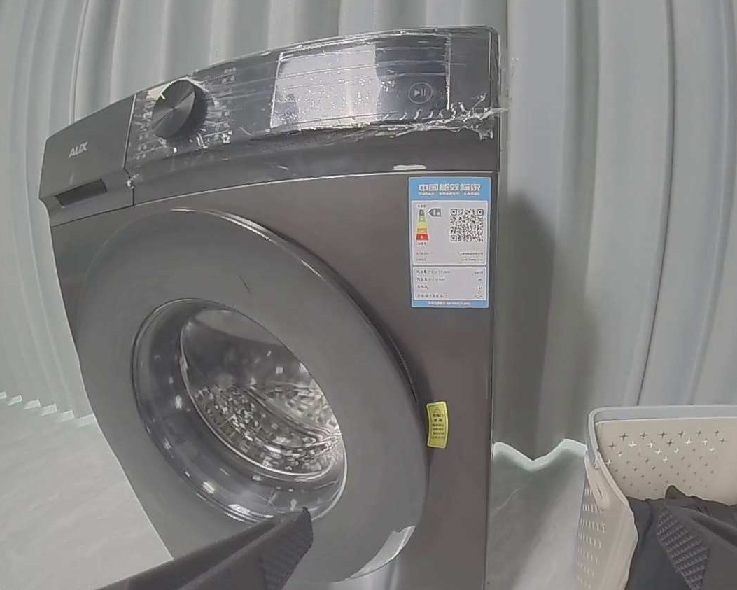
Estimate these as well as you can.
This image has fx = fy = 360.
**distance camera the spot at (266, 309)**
330 millimetres

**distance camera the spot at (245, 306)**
340 millimetres

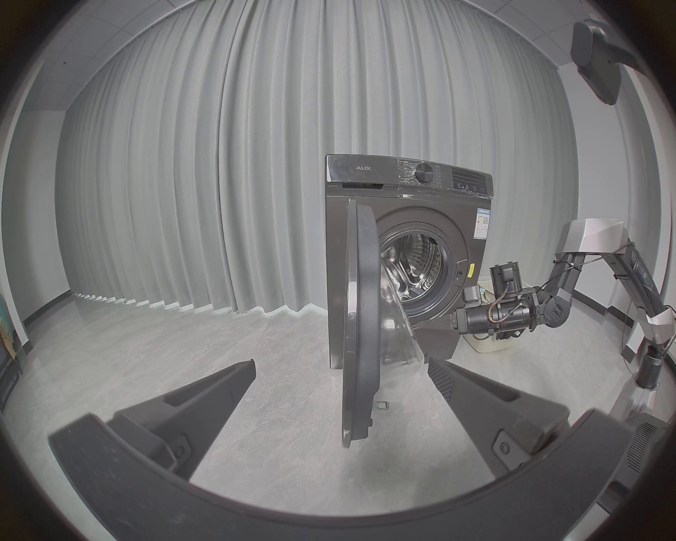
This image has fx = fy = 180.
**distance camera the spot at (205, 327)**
1013 millimetres

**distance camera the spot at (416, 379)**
695 millimetres

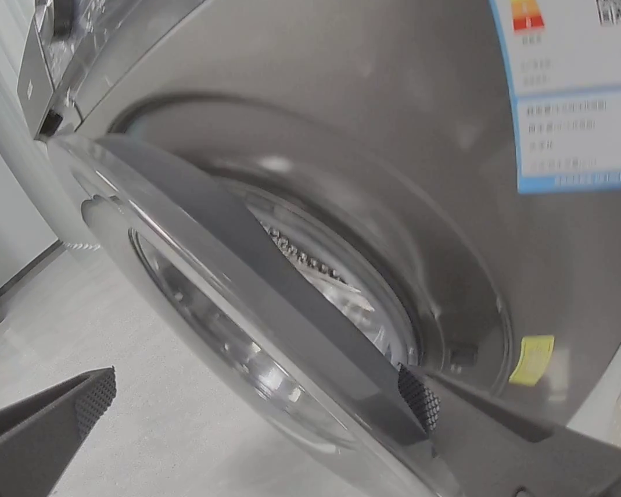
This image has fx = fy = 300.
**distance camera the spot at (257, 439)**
657 millimetres

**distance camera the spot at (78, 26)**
130 millimetres

